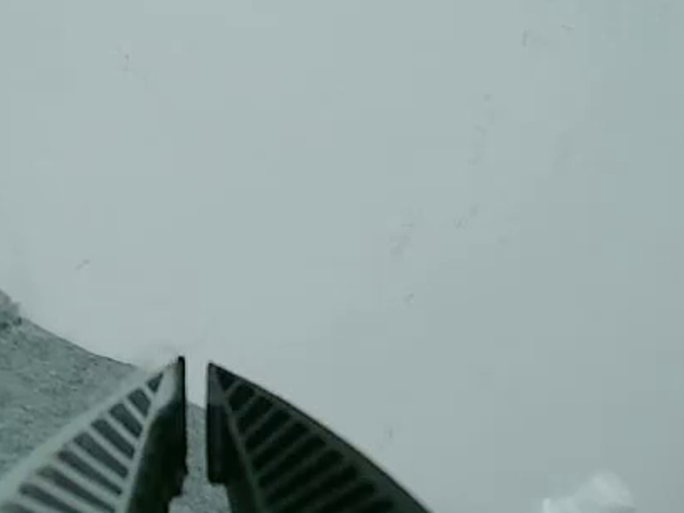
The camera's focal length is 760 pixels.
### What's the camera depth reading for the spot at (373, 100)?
39.7 cm

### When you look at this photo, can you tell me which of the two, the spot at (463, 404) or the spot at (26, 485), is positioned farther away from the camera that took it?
The spot at (463, 404)

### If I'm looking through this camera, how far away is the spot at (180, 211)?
42.3 cm

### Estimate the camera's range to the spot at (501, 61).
38.9 cm

